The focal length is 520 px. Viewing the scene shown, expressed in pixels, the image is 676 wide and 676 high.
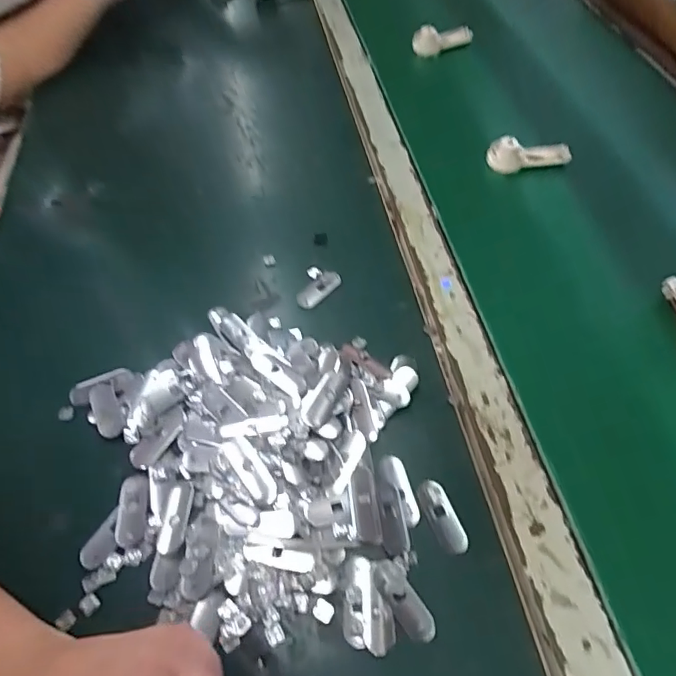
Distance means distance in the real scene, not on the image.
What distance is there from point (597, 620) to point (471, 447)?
5.10 inches

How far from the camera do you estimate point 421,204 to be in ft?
1.749

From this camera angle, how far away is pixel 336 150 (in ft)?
1.996

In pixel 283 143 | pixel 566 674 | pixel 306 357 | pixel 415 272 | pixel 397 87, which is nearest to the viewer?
pixel 566 674

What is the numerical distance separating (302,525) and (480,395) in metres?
0.167

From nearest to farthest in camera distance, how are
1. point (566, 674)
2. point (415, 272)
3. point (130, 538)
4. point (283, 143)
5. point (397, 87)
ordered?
point (566, 674) < point (130, 538) < point (415, 272) < point (283, 143) < point (397, 87)

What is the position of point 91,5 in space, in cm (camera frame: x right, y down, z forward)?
(-32.5, -44.0, 68.5)

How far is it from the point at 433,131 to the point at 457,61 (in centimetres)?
14.3

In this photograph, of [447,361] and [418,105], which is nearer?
[447,361]

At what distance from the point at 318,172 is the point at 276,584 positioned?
1.463ft

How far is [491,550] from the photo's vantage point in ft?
1.121

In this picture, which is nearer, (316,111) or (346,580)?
(346,580)

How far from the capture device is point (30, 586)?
328 mm

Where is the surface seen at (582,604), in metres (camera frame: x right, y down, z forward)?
(0.152, 0.166, 0.318)

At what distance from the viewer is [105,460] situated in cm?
38.8

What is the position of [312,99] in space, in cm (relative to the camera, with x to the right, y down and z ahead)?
(-3.1, -30.0, 64.7)

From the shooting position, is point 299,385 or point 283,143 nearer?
point 299,385

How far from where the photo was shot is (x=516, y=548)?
0.341 metres

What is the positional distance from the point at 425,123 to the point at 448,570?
743 mm

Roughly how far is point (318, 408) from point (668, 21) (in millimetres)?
730

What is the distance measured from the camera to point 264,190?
0.586 meters

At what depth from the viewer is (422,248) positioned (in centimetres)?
49.1

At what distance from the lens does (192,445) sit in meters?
0.380
